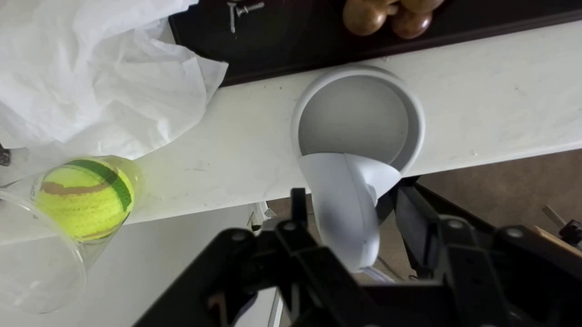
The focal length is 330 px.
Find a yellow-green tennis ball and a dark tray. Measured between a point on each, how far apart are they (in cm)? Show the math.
Yellow-green tennis ball: at (85, 198), depth ≈ 23.3 cm
Dark tray: at (292, 39), depth ≈ 21.6 cm
Difference in the image plane ≈ 17.8 cm
Depth difference = 23.3 − 21.6 = 1.7 cm
Total distance = √(difference in the image plane² + depth difference²) = √(17.8² + 1.7²) = 17.9 cm
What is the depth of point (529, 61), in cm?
21.7
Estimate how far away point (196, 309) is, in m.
0.085
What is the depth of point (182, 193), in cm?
28.8
